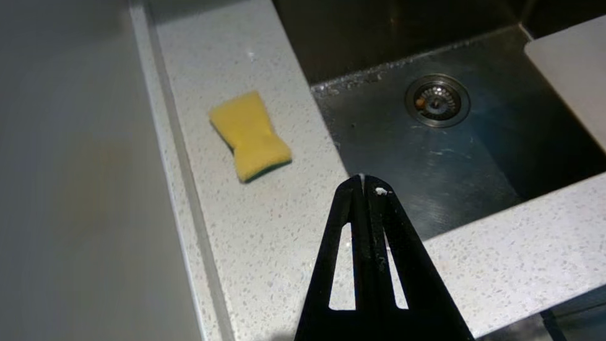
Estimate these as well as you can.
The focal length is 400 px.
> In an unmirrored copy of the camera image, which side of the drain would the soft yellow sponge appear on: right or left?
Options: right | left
left
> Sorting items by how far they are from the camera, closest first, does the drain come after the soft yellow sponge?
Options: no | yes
yes
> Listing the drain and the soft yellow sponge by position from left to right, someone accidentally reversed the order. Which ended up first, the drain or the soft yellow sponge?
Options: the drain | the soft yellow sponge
the drain
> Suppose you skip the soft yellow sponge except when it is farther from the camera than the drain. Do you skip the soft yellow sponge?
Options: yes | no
yes
